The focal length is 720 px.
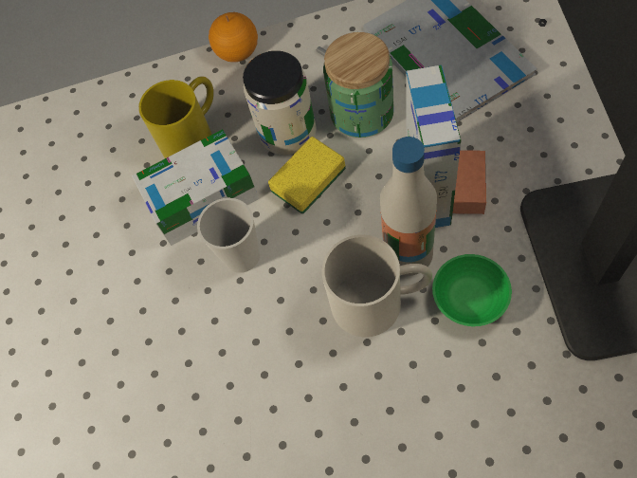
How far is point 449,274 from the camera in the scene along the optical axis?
33.30 inches

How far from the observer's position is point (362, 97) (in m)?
0.873

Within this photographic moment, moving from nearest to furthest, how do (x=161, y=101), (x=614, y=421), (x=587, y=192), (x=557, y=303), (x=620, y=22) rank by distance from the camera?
(x=620, y=22)
(x=614, y=421)
(x=557, y=303)
(x=587, y=192)
(x=161, y=101)

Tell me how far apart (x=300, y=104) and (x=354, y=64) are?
83 millimetres

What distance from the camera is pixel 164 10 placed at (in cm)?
205.8

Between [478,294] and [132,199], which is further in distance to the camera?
[132,199]

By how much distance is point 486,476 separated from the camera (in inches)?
29.70

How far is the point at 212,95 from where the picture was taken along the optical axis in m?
0.972

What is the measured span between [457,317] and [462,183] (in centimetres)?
16.7

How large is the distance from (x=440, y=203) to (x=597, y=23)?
0.252m

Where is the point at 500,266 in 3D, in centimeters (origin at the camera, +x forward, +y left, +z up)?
(82.8, -21.0, -3.2)

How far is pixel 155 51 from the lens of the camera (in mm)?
1994

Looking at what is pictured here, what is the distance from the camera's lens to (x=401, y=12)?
1.030 meters

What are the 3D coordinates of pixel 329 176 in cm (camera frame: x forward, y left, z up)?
(91.3, -1.4, 7.9)

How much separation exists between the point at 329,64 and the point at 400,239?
24.4 centimetres

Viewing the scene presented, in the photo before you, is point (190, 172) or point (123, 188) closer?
point (190, 172)

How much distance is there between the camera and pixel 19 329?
0.891 meters
